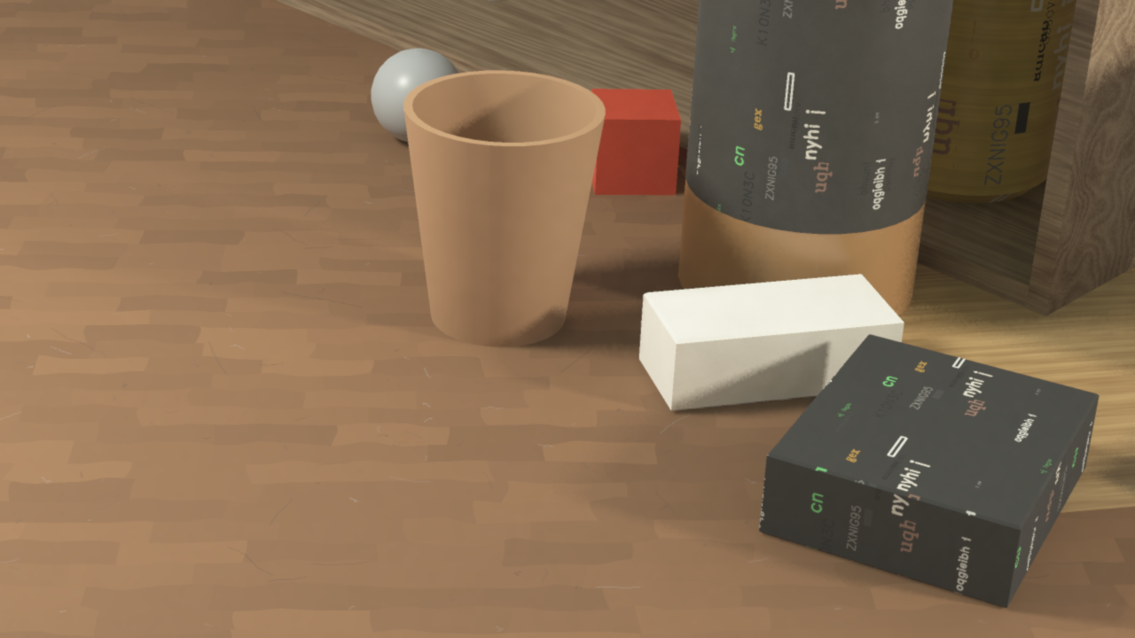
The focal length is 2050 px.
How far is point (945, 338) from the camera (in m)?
0.735
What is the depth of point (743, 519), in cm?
62.5
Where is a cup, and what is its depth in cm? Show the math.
Position in the image: (501, 198)
Edge pixels: (460, 340), (511, 70)
Size in pixels = √((511 − 460)² + (340 − 70)²) = 275 px
Actual size ≈ 9.8 cm
Depth = focal length × actual size ÷ size in pixels = 2050 × 9.8 ÷ 275 = 73.1 cm
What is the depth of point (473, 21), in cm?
98.4
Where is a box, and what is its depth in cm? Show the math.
Position in the image: (930, 468)
Edge pixels: (796, 422), (1063, 504)
Size in pixels = √((1063 − 796)² + (504 − 422)²) = 279 px
Actual size ≈ 8.6 cm
Depth = focal length × actual size ÷ size in pixels = 2050 × 8.6 ÷ 279 = 63.2 cm
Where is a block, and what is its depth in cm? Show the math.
Position in the image: (637, 143)
Edge pixels: (636, 89), (636, 194)
Size in pixels = 194 − 89 = 105 px
Actual size ≈ 4.4 cm
Depth = focal length × actual size ÷ size in pixels = 2050 × 4.4 ÷ 105 = 85.9 cm
